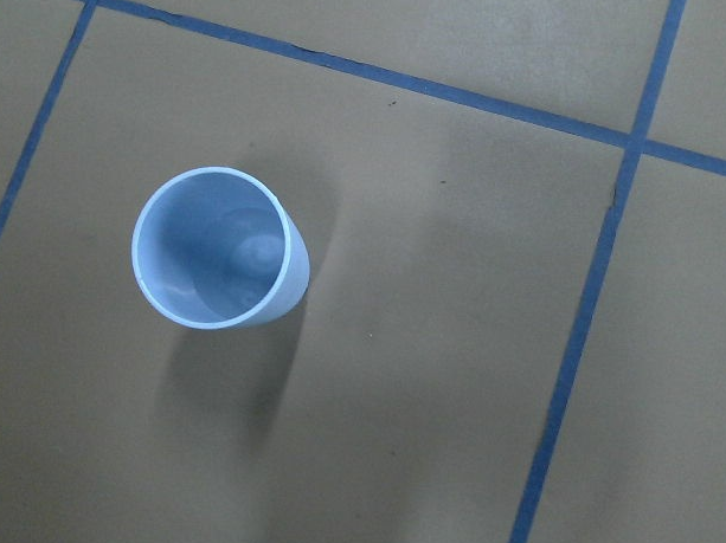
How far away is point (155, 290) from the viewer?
0.874 feet

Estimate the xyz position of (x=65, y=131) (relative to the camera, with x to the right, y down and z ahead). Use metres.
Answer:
(-0.212, -0.100, 0.391)

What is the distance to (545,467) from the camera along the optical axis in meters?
0.328

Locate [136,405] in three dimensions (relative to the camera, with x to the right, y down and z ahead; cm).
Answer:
(-14.8, 8.8, 35.9)

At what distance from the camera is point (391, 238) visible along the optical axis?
0.356 m

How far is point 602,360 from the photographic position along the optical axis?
0.333 m

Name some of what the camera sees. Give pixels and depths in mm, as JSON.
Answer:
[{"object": "cup", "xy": [179, 257], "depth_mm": 296}]

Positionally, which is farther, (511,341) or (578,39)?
(578,39)

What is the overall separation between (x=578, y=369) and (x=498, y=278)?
0.240 feet

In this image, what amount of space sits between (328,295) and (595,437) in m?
0.184

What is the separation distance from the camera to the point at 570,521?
322 mm

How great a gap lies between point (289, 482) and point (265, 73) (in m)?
0.273

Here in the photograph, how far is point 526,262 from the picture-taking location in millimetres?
345

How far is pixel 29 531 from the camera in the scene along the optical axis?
1.163ft

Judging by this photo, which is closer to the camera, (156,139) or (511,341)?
(511,341)

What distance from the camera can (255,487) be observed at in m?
0.343

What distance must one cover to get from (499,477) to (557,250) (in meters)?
0.144
